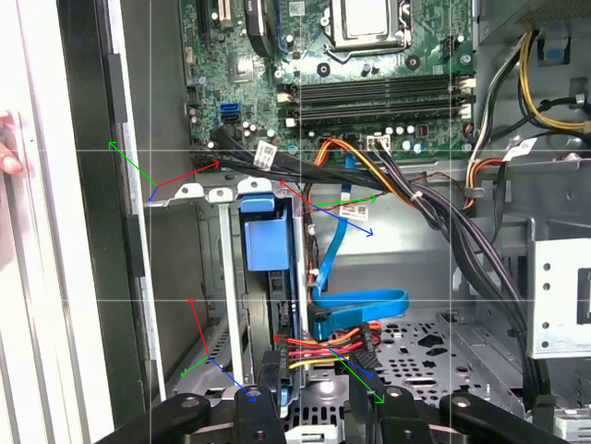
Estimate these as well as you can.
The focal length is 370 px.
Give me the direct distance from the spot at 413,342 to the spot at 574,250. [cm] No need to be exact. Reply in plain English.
As the crow flies, the spot at 413,342 to the spot at 574,250 is 16 centimetres.
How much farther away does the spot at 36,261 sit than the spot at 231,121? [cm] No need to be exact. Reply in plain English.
Measured from the camera, the spot at 36,261 sits behind the spot at 231,121 by 5 centimetres.
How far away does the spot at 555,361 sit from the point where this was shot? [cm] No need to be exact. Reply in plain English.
The estimated depth of the spot at 555,361 from the camera is 22 centimetres.
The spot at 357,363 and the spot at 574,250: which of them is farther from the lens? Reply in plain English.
Of the spot at 357,363 and the spot at 574,250, the one farther from the camera is the spot at 574,250.
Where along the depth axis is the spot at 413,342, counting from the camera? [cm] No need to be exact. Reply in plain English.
The spot at 413,342 sits 30 centimetres from the camera.
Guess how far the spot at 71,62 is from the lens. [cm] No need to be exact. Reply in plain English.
The estimated depth of the spot at 71,62 from the camera is 17 centimetres.
